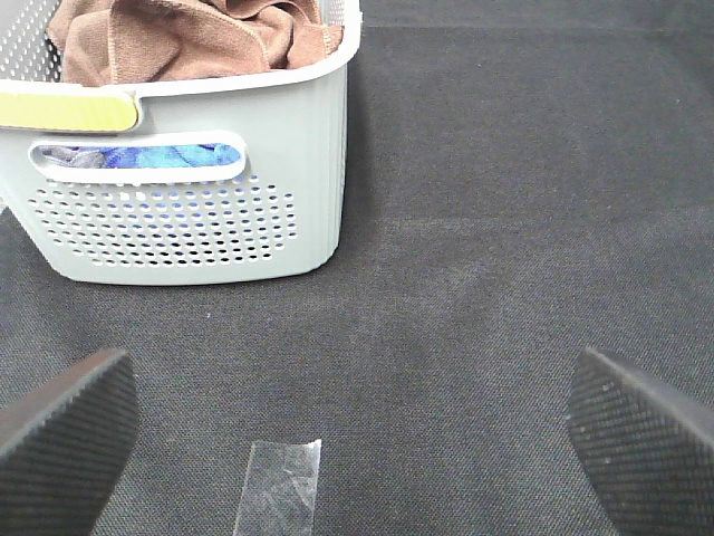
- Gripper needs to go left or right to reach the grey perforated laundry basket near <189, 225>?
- left
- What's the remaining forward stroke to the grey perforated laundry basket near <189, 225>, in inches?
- 10.0 in
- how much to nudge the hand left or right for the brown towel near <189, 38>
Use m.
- left by 0.129 m
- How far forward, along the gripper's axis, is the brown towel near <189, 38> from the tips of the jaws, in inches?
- 14.9 in
